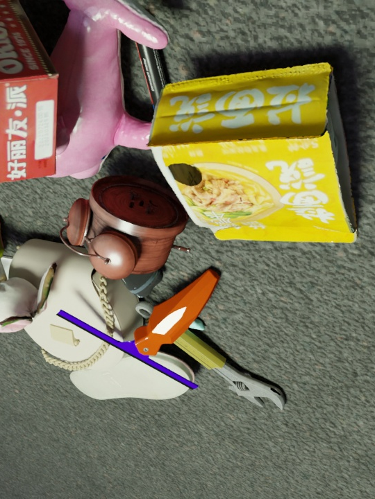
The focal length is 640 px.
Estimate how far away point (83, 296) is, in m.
0.941
